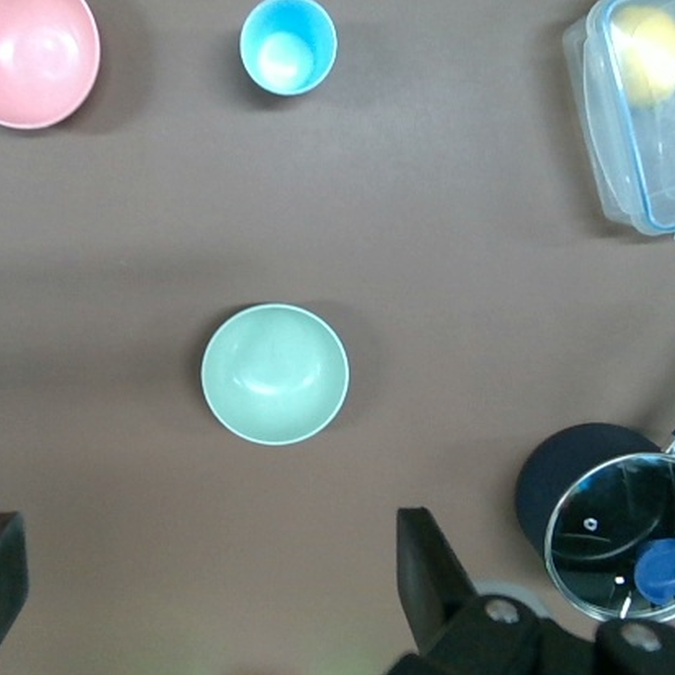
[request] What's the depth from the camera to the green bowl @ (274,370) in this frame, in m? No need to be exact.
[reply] 0.63 meters.
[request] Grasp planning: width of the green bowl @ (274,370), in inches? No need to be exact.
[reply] 5 inches.
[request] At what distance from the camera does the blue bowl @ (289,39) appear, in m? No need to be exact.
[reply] 0.56 meters.
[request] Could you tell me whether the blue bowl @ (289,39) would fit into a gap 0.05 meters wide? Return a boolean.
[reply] False
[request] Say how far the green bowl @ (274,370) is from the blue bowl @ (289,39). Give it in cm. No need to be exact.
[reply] 31 centimeters.
